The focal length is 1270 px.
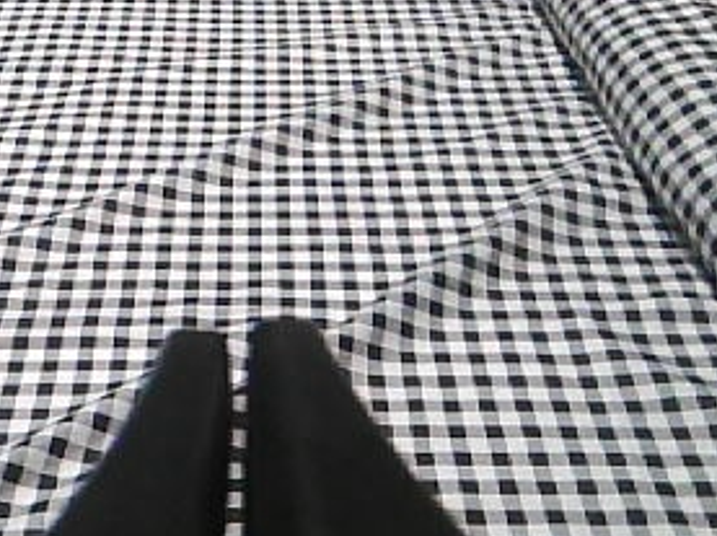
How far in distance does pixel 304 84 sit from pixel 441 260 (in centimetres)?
27.4

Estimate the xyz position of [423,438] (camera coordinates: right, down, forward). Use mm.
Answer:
(36, 95, 747)

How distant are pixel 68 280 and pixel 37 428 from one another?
13.7cm

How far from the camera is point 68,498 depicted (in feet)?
2.270

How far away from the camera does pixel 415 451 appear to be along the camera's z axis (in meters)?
0.739

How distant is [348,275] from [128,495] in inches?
30.32

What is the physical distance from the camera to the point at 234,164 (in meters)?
0.963

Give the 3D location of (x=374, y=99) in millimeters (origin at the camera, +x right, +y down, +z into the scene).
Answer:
(14, -137, 1044)

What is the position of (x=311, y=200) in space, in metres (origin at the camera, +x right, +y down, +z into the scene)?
(-0.033, -0.048, 0.927)

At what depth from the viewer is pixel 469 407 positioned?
30.21 inches

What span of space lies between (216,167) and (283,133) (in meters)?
0.068

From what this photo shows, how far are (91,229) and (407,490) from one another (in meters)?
0.825

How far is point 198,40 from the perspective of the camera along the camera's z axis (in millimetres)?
1127

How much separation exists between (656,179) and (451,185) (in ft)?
0.464

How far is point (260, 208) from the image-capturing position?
920 mm

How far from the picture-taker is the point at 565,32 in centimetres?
109.3

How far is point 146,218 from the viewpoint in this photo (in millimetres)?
903

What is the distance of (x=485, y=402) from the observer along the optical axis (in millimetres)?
772
